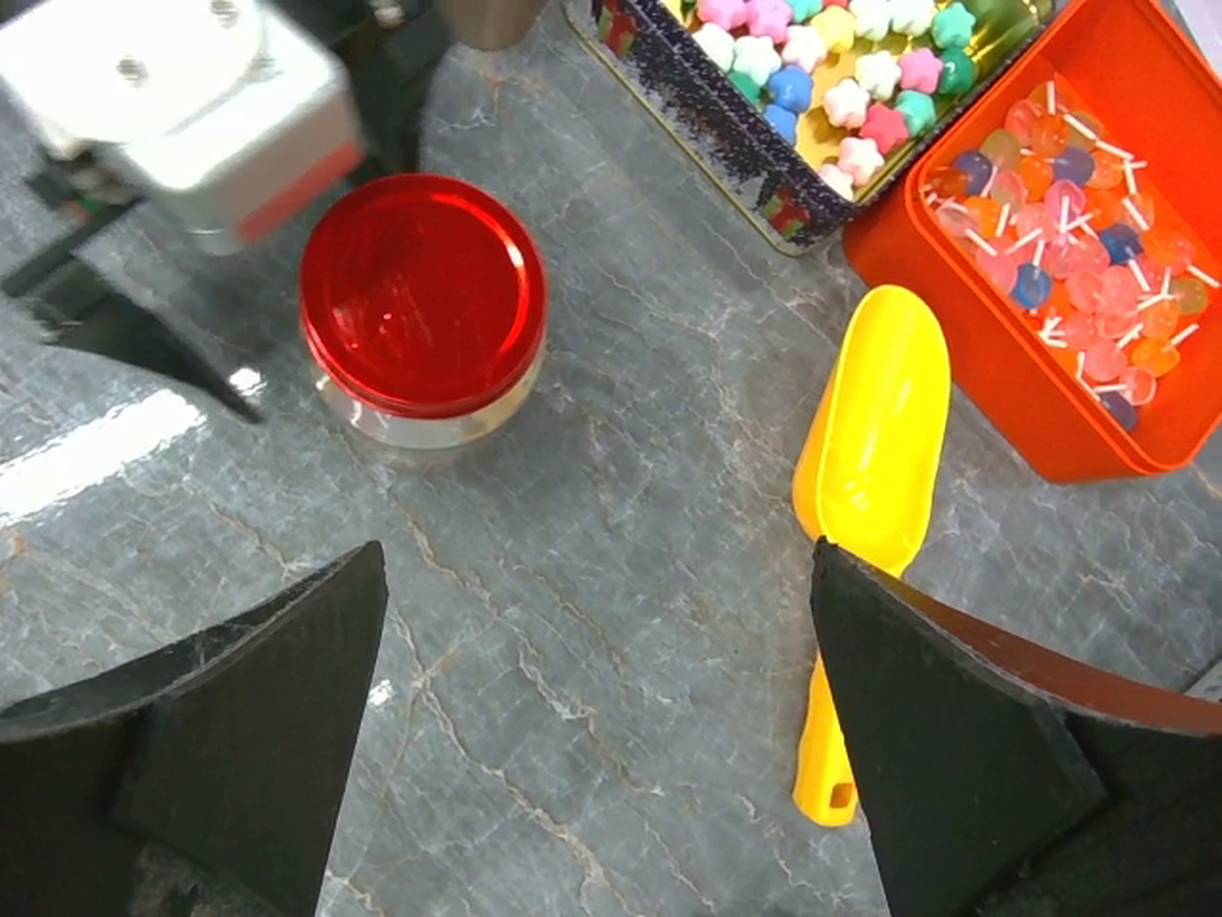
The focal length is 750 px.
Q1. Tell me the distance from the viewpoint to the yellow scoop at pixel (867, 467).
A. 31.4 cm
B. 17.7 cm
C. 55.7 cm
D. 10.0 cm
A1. A. 31.4 cm

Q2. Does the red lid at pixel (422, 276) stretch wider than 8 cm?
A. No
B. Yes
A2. A. No

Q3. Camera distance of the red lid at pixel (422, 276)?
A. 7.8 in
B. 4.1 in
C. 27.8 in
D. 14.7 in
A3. A. 7.8 in

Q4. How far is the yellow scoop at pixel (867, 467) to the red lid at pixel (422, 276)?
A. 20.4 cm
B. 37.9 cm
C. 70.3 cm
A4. A. 20.4 cm

